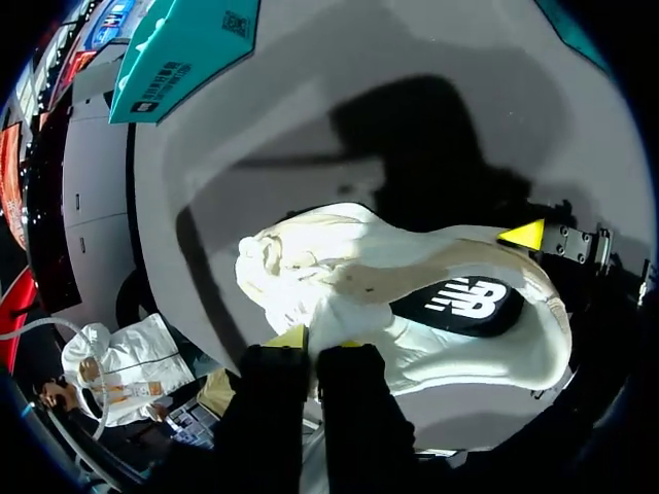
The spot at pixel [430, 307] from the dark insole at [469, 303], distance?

3.0 cm

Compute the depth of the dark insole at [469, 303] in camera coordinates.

12.7 cm

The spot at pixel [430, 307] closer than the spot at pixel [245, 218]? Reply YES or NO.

YES

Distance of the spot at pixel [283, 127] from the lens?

20.7 cm

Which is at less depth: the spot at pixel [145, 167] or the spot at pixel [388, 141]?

The spot at pixel [388, 141]

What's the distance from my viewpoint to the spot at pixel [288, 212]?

23.3 cm

